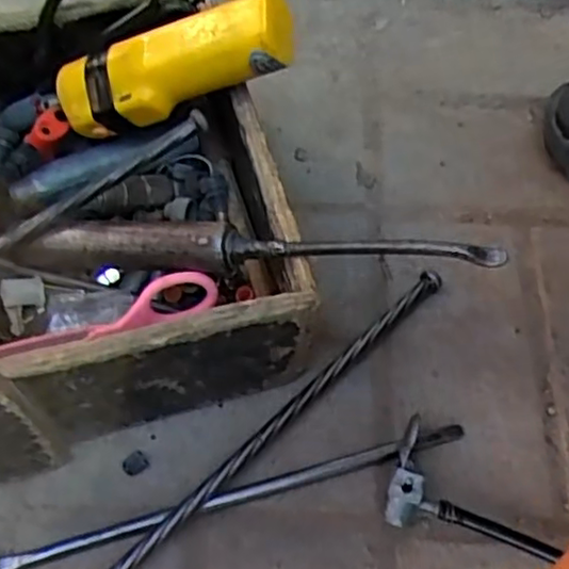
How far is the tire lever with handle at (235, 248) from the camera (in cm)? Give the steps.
Edges: (20, 245), (507, 255)
Physical size ≈ 24.2 cm
Size in the image = √((507 − 20)² + (255 − 245)²) = 487 px
Focal length ≈ 720 px
Distance = focal length × physical size ÷ size in the image = 720 × 24.2 ÷ 487 = 35.8 cm
